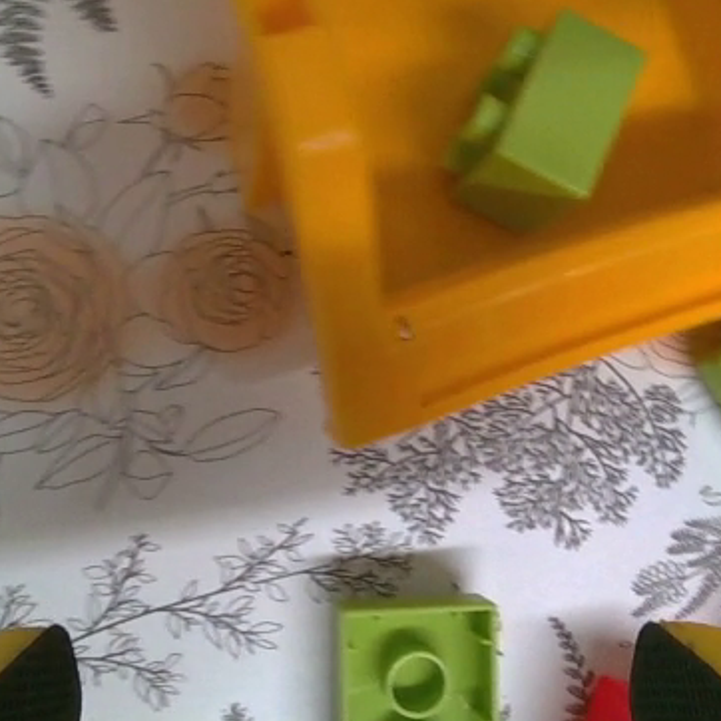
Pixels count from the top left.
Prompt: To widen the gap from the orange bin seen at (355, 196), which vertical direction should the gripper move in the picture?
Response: Down.

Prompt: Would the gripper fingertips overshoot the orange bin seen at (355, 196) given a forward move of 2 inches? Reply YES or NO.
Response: YES.

